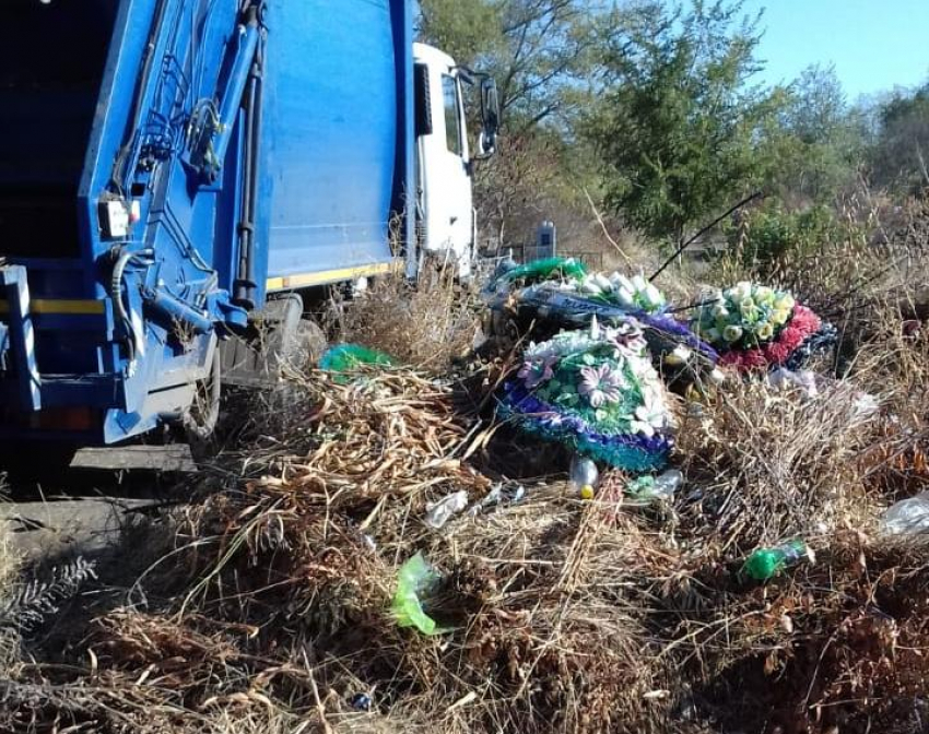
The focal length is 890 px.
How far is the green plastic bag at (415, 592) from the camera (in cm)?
283.0
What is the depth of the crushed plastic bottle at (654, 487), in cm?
332.6
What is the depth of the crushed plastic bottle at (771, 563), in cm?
298.4
